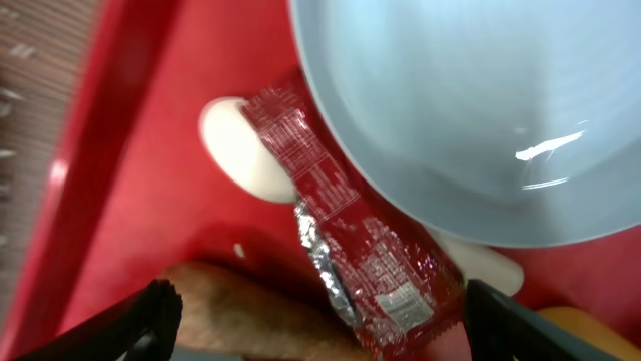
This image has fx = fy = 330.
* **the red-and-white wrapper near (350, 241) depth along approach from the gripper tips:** 3 centimetres
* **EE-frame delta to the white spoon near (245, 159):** Left by 3 centimetres; up by 3 centimetres; forward by 4 centimetres
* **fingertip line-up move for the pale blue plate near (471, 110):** Right by 6 centimetres; up by 4 centimetres
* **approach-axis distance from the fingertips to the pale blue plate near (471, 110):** 5 centimetres
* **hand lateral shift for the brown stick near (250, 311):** Left by 3 centimetres
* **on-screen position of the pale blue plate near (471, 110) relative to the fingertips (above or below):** Above
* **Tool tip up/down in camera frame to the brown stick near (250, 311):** Down
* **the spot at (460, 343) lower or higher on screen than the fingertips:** Lower
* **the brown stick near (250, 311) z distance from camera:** 13 centimetres
